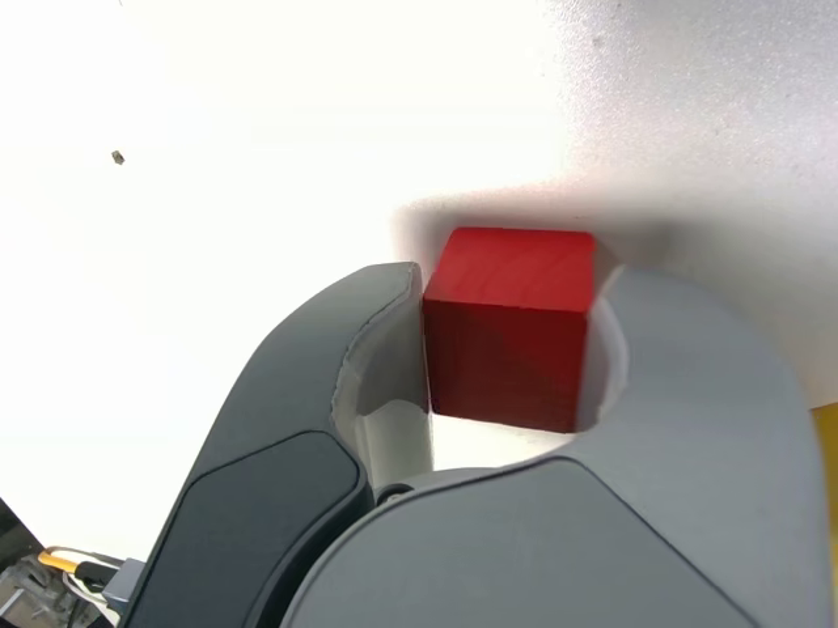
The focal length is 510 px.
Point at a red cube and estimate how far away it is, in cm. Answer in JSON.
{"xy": [508, 322], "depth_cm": 11.4}
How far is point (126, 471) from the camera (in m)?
0.315
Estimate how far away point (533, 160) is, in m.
0.134
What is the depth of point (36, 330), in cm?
25.1
